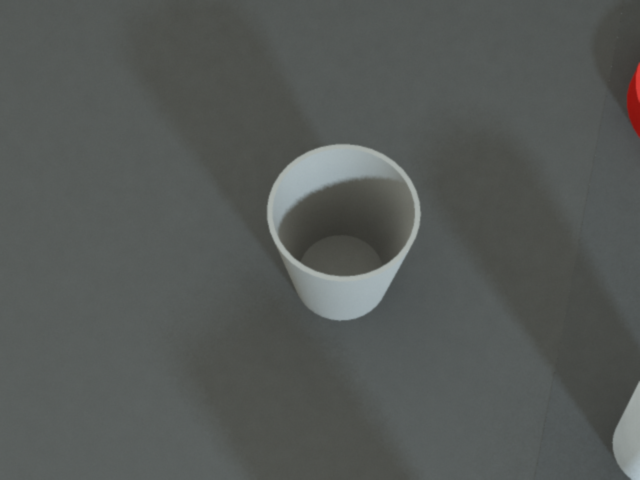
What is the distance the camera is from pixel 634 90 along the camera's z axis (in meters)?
0.744

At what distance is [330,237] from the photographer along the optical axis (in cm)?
71.6

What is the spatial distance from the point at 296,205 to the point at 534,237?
6.62 inches

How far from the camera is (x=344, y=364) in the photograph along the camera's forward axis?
2.240ft

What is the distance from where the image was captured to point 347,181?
0.666 m

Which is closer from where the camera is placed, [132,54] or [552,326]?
[552,326]

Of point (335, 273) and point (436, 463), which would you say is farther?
point (335, 273)

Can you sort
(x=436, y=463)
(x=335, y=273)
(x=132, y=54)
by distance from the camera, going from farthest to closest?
1. (x=132, y=54)
2. (x=335, y=273)
3. (x=436, y=463)

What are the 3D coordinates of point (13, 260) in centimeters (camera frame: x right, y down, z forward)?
(-20.2, 1.4, 71.3)

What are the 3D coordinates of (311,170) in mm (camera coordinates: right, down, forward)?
(-5, -42, 649)

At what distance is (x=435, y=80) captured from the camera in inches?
30.41

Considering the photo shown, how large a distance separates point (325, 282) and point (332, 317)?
0.276 feet

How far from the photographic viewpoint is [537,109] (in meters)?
0.762

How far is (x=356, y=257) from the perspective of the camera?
709 millimetres

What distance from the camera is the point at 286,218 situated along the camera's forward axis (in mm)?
657

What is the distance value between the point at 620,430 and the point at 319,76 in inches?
12.64

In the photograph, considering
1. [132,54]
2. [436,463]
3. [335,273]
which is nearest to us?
[436,463]

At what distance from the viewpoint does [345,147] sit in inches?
25.16

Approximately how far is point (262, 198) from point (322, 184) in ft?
0.258

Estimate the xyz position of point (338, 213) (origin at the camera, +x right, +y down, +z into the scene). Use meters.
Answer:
(0.012, -0.017, 0.695)

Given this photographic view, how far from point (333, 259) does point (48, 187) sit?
20.1cm

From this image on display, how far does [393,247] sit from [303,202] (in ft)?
0.207
